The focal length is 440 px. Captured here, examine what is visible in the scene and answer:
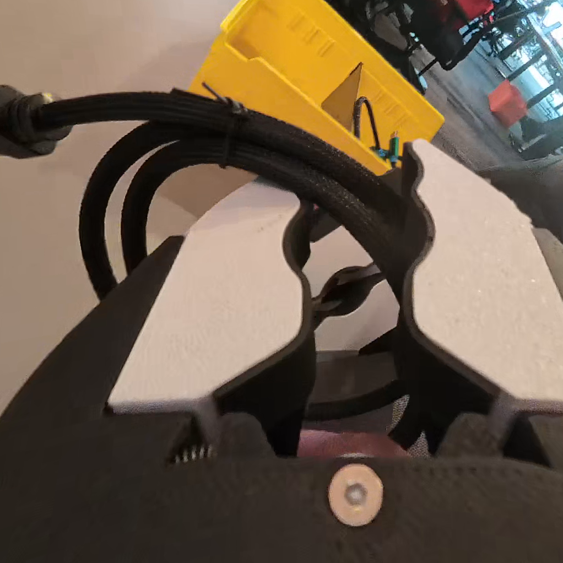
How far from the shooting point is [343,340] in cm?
22.1

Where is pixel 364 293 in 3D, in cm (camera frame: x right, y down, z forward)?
(4.4, 0.4, 22.8)

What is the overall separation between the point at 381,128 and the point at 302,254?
1.662ft

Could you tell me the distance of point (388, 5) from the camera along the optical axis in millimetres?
2783

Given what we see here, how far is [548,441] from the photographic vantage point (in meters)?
0.06

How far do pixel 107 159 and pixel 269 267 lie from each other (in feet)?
0.23

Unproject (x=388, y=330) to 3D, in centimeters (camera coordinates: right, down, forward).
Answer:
(5.6, 2.3, 22.7)

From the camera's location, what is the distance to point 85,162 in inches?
12.87

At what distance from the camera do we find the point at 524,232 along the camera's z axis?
8.5cm

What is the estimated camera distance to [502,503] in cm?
5.1

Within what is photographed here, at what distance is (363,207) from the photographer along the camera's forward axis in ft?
0.34

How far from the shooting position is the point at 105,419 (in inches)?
2.78

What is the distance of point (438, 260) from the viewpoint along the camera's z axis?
0.08 meters

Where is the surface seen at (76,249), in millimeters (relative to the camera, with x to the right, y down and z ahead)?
(-122, -25, 302)
